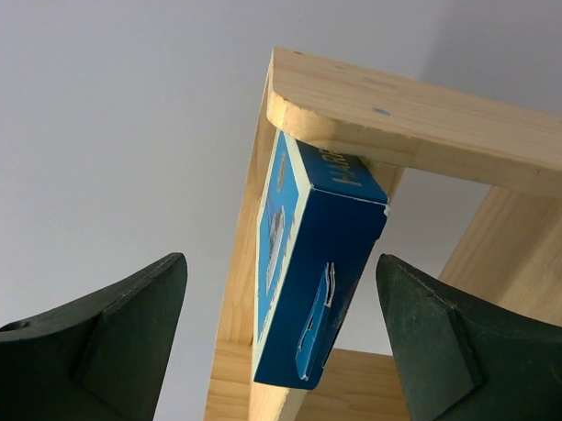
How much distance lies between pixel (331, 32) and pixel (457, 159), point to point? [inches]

Roughly 12.2 inches in a straight line.

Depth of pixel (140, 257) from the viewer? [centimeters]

Its depth is about 55.5 centimeters.

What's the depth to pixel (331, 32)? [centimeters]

Approximately 41.6 centimeters.

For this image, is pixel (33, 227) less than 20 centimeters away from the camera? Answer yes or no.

no

